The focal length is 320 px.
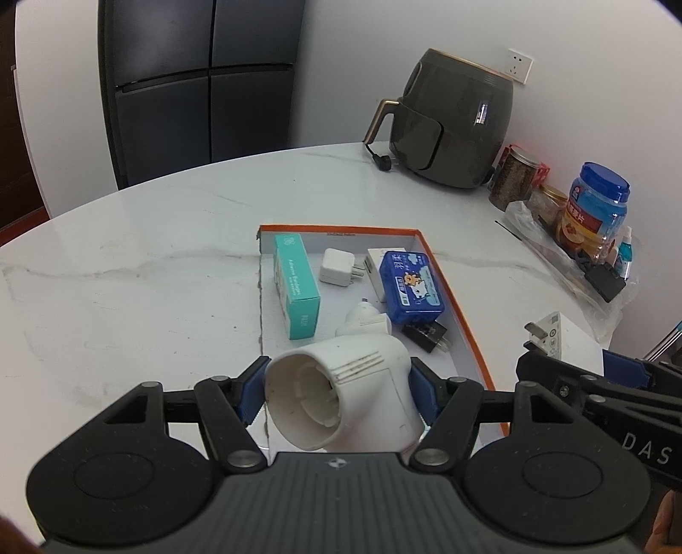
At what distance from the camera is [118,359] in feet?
0.954

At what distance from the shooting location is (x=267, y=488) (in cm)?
5.0

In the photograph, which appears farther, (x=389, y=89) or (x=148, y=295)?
(x=389, y=89)

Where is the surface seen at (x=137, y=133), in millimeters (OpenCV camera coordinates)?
(-816, -635, 972)

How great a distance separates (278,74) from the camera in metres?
1.169

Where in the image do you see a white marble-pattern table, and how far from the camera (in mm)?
[149,256], 399 mm

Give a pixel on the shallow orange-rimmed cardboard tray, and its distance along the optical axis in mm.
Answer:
[470,341], 336 mm

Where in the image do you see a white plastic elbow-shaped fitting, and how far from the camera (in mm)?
(341,399), 98 mm

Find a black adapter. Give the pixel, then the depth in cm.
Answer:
[426, 337], 36.0 cm

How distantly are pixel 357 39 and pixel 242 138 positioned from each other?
691 mm

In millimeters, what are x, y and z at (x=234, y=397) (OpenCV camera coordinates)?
(-37, 37, 102)

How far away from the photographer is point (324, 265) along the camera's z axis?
0.398m

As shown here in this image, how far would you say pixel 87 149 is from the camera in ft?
2.781

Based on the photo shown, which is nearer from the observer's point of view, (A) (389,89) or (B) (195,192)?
(B) (195,192)

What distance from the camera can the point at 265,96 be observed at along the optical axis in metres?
1.222

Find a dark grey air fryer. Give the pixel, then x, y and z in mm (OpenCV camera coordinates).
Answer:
(451, 128), at (226, -331, 559)

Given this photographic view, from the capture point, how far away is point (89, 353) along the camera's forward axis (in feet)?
0.931

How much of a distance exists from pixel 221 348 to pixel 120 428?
0.279m

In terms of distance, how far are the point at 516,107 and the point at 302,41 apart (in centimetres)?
106.4

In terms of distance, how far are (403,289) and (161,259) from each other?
329 millimetres

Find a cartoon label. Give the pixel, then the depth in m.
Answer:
(411, 288), 0.356 m

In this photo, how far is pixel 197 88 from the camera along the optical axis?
100.3 centimetres

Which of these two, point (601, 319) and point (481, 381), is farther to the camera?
point (601, 319)
